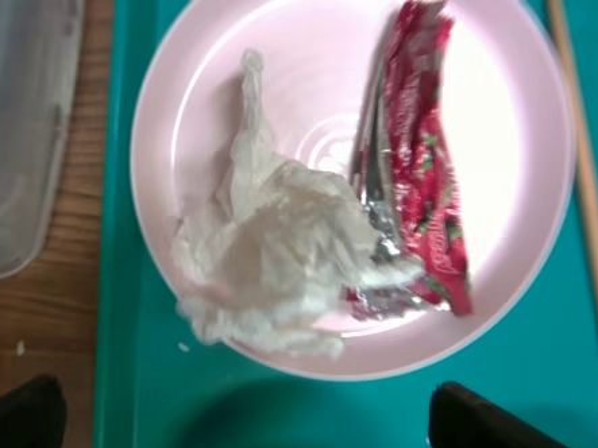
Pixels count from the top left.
If the wooden chopstick near 589,188 were picked up and set down at the teal tray near 204,417, it would have traveled across the image to the left.
In image terms, the vertical direction the teal tray near 204,417 must move to reach the wooden chopstick near 589,188 is up.
